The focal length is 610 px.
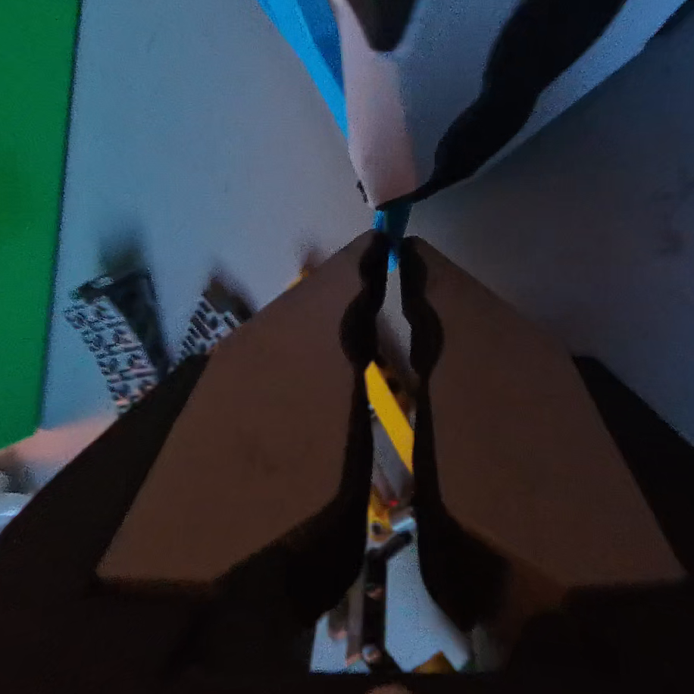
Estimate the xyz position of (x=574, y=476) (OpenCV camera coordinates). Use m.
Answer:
(0.029, 0.016, 0.075)

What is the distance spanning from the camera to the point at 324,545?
72 millimetres

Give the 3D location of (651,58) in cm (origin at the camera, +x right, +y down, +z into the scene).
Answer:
(6.3, -6.0, 11.6)

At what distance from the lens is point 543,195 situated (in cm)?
13.7

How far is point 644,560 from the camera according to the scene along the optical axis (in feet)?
0.22

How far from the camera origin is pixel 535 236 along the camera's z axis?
14.1 centimetres

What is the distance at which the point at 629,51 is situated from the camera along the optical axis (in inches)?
4.32

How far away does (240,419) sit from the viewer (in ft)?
0.28

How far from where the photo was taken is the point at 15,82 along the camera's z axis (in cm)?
23.9

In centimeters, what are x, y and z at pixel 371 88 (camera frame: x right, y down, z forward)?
(0.5, -4.4, 10.0)

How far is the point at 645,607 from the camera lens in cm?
6.2

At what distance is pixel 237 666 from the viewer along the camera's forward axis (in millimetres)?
60
